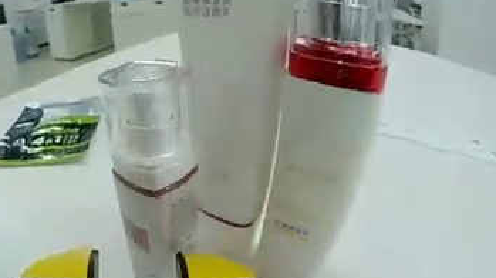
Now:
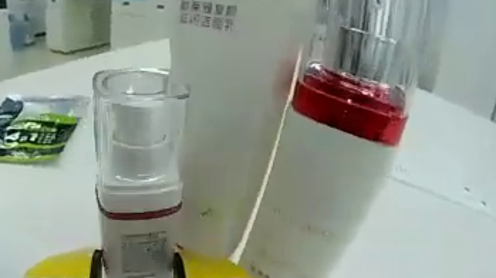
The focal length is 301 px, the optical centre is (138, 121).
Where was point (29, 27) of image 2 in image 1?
[31, 39]
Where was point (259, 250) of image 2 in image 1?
[281, 203]
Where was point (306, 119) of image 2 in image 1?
[300, 81]
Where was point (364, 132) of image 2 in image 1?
[352, 85]
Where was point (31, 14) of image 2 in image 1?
[32, 26]
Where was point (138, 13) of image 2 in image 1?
[137, 12]
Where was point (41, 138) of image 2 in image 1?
[66, 139]
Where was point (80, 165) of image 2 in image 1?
[103, 159]
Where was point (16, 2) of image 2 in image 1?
[15, 15]
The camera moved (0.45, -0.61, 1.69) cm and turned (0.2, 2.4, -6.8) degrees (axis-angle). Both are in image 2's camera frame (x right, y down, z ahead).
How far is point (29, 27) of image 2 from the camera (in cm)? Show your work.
Match in image 1: (31, 39)
Lens distortion: too large to triangulate
Estimated depth ≈ 400.6 cm
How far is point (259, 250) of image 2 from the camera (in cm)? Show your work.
Match in image 1: (281, 203)
Lens distortion: too large to triangulate
Estimated depth ≈ 10.2 cm
